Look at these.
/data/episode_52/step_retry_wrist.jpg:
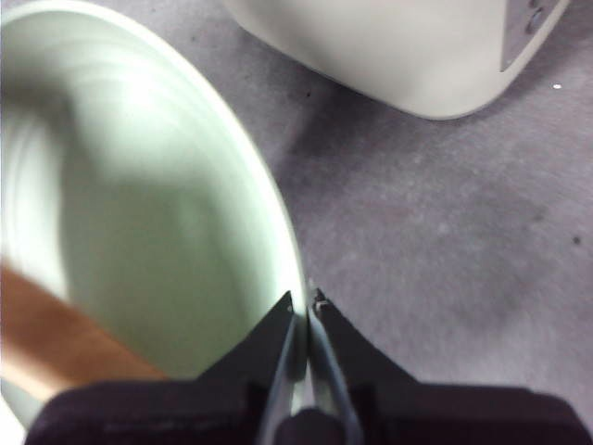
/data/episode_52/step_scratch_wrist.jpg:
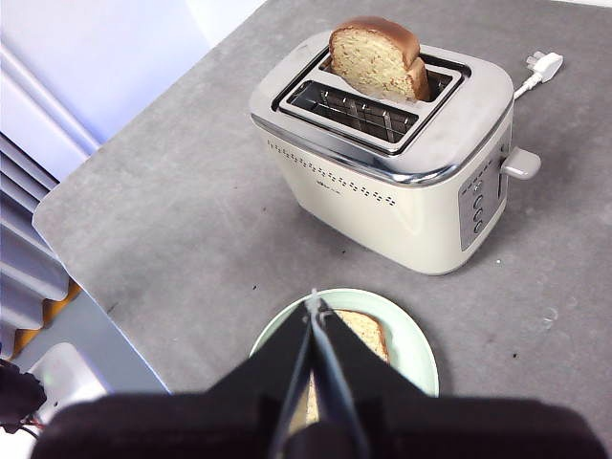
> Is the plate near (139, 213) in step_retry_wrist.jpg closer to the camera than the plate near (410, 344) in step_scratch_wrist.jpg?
yes
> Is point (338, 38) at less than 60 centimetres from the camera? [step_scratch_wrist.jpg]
yes
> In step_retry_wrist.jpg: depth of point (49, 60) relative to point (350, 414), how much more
8.7 centimetres
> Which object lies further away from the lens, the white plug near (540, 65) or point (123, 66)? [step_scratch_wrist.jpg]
point (123, 66)
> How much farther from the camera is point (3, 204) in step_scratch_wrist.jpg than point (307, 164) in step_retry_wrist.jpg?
106.1 centimetres
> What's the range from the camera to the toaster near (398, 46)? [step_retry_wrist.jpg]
22.5 centimetres
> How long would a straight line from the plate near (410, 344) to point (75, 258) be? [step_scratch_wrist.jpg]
53.4 centimetres
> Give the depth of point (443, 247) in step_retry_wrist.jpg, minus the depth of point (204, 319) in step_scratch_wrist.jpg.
-26.6 centimetres
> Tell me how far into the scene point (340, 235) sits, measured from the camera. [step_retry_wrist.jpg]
30.8 centimetres
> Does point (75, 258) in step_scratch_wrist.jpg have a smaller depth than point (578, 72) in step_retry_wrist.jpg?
no
